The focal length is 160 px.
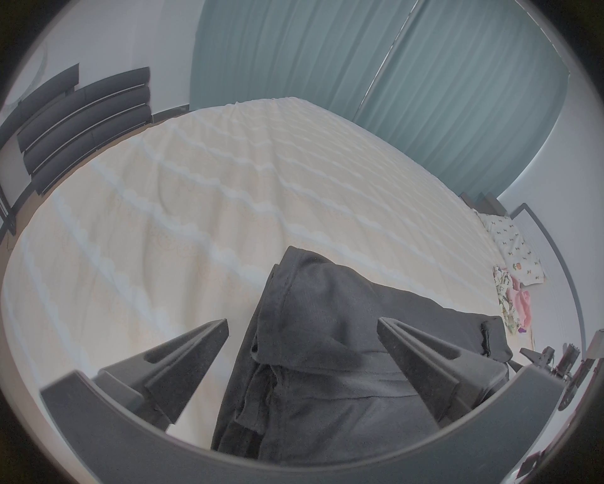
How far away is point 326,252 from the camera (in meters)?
0.172

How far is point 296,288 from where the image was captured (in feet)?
0.402

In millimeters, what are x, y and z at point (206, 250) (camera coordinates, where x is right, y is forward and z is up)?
(-83, 131, -7)

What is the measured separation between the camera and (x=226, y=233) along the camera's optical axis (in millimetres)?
147

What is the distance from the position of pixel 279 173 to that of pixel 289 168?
26mm

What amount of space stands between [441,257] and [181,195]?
0.444 m

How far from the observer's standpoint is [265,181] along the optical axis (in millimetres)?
207

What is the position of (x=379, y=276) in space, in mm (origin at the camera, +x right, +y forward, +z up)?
(94, 180, -40)

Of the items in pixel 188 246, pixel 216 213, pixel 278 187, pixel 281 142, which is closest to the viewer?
pixel 188 246

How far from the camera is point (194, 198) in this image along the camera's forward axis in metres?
0.156

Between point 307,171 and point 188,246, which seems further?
point 307,171

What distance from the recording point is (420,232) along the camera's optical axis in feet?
0.942

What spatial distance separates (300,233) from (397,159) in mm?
750

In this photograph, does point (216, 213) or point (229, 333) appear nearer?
point (229, 333)

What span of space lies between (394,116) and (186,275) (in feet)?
5.039

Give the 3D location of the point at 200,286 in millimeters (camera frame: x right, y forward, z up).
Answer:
(-78, 113, -34)

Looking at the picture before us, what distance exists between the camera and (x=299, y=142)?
0.326m

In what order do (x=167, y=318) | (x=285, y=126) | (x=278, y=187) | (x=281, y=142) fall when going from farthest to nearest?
(x=285, y=126) → (x=281, y=142) → (x=278, y=187) → (x=167, y=318)

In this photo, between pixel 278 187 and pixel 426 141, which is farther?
pixel 426 141

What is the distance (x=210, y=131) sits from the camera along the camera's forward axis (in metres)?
0.239

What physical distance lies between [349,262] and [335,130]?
0.566 m

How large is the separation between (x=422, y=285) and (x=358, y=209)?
0.151m

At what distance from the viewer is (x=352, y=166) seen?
348 millimetres
